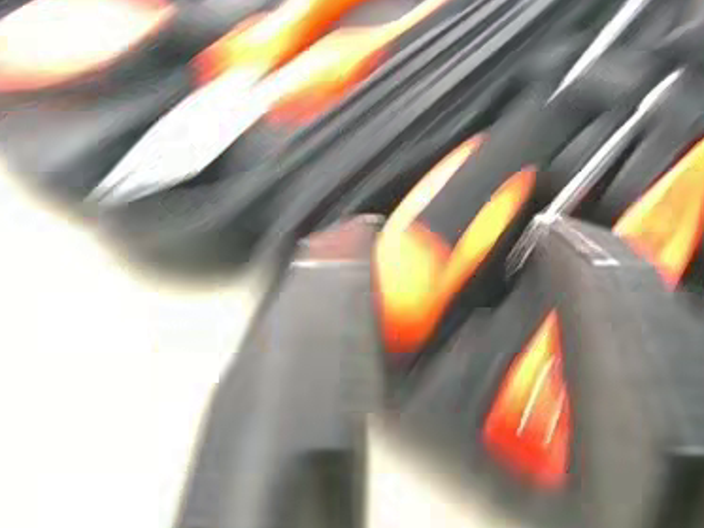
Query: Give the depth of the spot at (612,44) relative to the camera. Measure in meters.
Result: 0.219
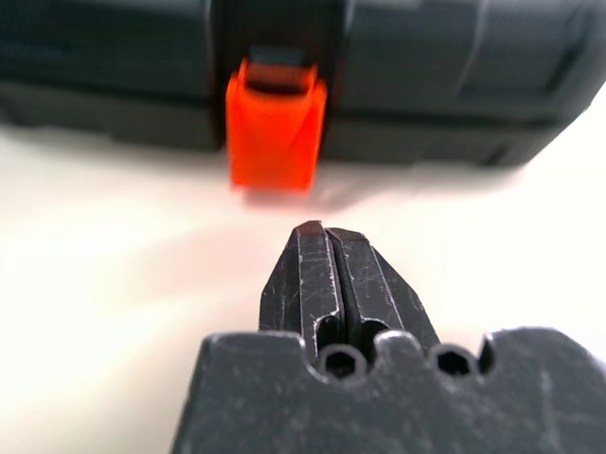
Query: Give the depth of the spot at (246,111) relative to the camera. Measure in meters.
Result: 0.108
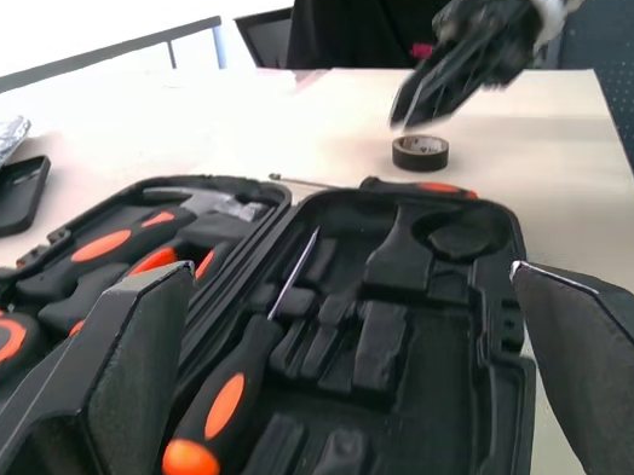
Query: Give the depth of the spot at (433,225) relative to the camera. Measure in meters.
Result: 0.311
